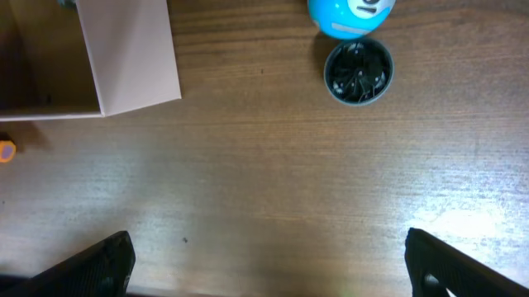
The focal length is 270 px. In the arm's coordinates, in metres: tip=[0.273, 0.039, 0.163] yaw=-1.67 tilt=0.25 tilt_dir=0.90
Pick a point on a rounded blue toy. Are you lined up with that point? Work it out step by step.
Rounded blue toy: at (345, 19)
Where the gripper would land: (301, 132)
Offset right in the picture ≈ 0.029 m
Offset up in the picture ≈ 0.091 m
Picture right, in the arm's axes = (cos(yaw), sin(yaw)) = (cos(-1.67), sin(-1.67)) = (-0.099, -0.995)
Picture up, in the arm's axes = (-sin(yaw), cos(yaw)) = (0.995, -0.099)
Move = offset right × picture right + offset up × picture up = 0.029 × (-0.099, -0.995) + 0.091 × (0.995, -0.099) = (0.088, -0.038) m
New position = tip + move = (0.273, 0.039) + (0.088, -0.038) = (0.361, 0.001) m
Distance to move = √(0.088² + (-0.038)²) = 0.096 m
Lined up (within 0.02 m)? 0.096 ≥ 0.02, so no
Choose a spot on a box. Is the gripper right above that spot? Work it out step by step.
Box: at (111, 79)
Where the gripper would land: (301, 132)
Offset right in the picture ≈ -0.128 m
Offset up in the picture ≈ 0.053 m
Picture right, in the arm's axes = (cos(yaw), sin(yaw)) = (cos(-1.67), sin(-1.67)) = (-0.099, -0.995)
Picture up, in the arm's axes = (-sin(yaw), cos(yaw)) = (0.995, -0.099)
Move = offset right × picture right + offset up × picture up = -0.128 × (-0.099, -0.995) + 0.053 × (0.995, -0.099) = (0.065, 0.122) m
New position = tip + move = (0.273, 0.039) + (0.065, 0.122) = (0.338, 0.161) m
Distance to move = √(0.065² + 0.122²) = 0.138 m
Lined up (within 0.02 m)? 0.138 ≥ 0.02, so no
